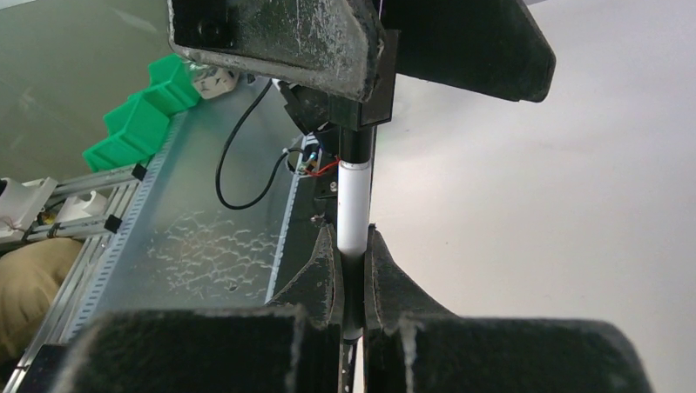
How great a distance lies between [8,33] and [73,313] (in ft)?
4.075

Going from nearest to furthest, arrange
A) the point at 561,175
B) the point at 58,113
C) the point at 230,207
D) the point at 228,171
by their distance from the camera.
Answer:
the point at 561,175, the point at 230,207, the point at 228,171, the point at 58,113

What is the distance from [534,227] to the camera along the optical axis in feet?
1.332

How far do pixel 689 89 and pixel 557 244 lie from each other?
25.0 centimetres

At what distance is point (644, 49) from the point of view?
47.3 centimetres

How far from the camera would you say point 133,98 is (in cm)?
81.6

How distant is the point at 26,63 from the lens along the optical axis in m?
1.400

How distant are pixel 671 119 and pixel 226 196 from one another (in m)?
0.624

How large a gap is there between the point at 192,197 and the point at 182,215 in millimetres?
36

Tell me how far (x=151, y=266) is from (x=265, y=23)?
62.4cm

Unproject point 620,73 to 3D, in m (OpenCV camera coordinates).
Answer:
(0.351, -0.159, 0.468)

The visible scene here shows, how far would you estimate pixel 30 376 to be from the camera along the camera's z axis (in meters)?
0.575

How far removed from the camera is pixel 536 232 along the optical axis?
1.319 ft

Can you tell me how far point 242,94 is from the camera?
81.0 cm

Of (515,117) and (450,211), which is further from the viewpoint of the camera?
(515,117)

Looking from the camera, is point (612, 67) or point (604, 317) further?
point (612, 67)

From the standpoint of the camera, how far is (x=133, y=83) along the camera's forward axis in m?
1.489

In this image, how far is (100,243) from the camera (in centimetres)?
71.3

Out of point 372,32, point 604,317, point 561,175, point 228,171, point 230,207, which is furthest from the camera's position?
point 228,171

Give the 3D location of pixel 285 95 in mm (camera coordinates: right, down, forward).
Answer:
(-78, -126, 469)

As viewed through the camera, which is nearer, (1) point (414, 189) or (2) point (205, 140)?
(1) point (414, 189)

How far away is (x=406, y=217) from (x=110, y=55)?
1445 mm

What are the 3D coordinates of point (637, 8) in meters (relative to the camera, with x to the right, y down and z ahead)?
(0.410, -0.268, 0.514)
